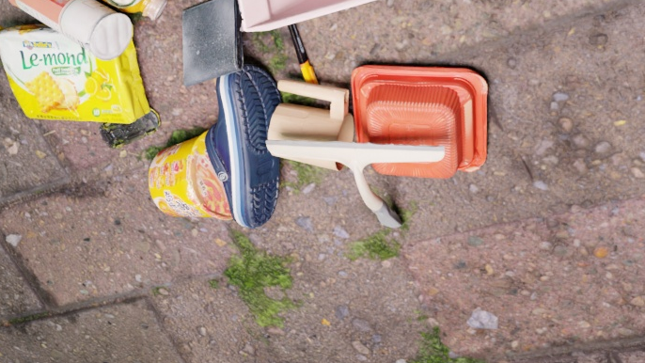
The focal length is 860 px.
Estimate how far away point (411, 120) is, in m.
1.133
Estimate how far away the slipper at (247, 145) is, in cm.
126.6
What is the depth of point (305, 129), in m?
1.185
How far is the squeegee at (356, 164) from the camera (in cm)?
119.8
